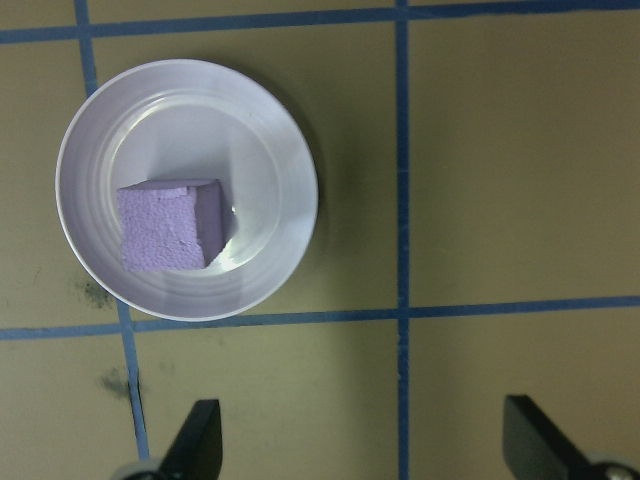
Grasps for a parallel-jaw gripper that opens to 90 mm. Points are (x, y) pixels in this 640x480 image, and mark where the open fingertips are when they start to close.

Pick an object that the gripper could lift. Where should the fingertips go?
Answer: [[158, 272], [195, 170]]

